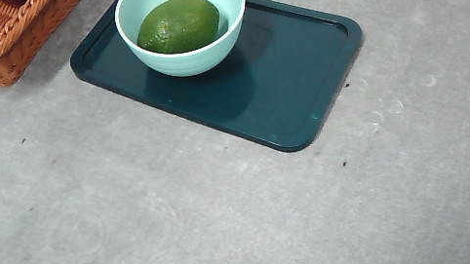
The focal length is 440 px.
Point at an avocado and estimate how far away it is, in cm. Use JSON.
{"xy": [177, 24], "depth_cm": 39.1}
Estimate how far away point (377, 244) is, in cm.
33.8
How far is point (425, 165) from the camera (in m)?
0.36
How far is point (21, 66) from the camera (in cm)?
46.0
